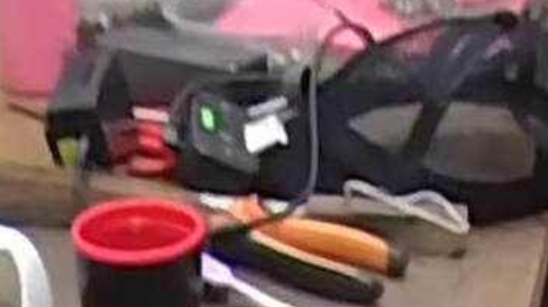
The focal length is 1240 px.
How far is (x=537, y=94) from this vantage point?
2.816ft

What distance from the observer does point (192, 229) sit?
631 mm

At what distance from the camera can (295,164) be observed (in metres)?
0.777

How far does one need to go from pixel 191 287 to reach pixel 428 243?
0.147 metres

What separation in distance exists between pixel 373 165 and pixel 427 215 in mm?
45

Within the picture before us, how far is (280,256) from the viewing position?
705 millimetres

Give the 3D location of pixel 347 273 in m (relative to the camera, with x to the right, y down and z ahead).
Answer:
(0.041, 0.067, 0.692)

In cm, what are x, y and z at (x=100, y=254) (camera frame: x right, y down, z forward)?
(-8.4, 5.0, 61.1)

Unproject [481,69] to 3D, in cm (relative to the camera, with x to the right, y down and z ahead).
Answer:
(14.3, -5.8, 85.2)

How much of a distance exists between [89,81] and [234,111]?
0.102 meters

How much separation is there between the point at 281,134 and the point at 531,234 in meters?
0.176

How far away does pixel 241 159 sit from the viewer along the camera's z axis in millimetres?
781

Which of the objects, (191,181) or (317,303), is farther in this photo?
(191,181)

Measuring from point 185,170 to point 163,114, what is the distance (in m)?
0.121

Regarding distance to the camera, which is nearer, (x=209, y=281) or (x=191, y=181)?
(x=209, y=281)

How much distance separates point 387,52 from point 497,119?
0.117m

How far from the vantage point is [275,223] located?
2.399 ft

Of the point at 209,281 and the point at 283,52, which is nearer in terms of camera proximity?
the point at 209,281

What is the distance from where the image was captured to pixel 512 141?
36.02 inches

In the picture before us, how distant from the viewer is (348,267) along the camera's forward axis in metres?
0.701

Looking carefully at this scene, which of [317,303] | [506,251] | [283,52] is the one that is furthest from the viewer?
[283,52]

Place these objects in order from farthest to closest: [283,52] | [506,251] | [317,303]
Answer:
1. [283,52]
2. [506,251]
3. [317,303]

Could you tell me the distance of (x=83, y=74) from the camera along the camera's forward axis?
78.5cm
